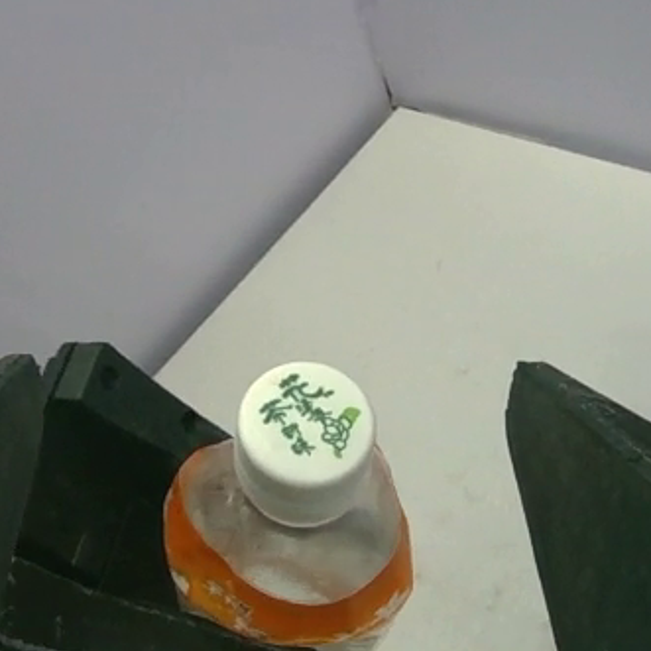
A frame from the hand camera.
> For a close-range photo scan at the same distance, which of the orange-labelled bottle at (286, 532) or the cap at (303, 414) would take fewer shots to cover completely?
the cap
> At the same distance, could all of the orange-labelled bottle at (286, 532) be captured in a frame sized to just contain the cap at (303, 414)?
no
